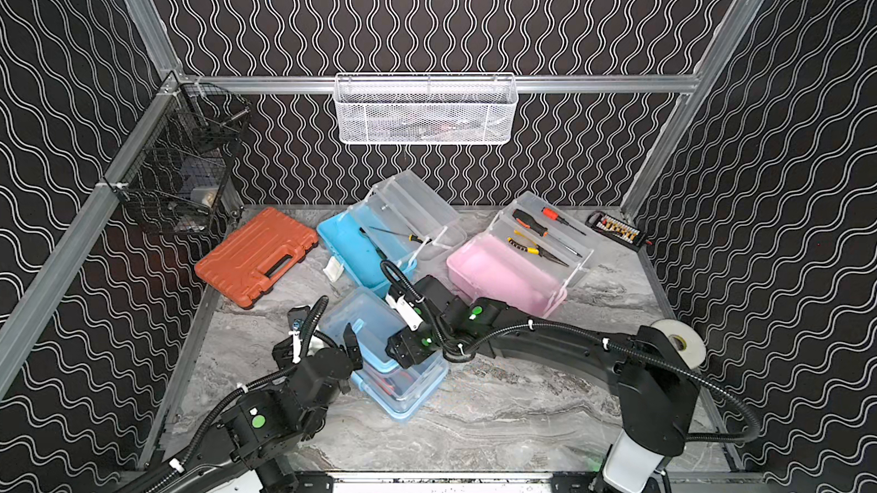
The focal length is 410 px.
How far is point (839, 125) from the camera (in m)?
0.631
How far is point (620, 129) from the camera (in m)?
1.066
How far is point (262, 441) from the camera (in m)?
0.505
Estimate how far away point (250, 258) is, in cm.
104.2
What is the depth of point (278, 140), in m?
1.100
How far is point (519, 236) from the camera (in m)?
1.029
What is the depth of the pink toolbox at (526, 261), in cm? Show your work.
Endpoints: (487, 224), (565, 298)
Physical size ≈ 26.1 cm
Size in the image = √((565 - 487)² + (298 - 224)²) = 108 px
Distance from the camera = focal length · physical size / size in the image = 410 · 26.1 / 108 = 99.1 cm
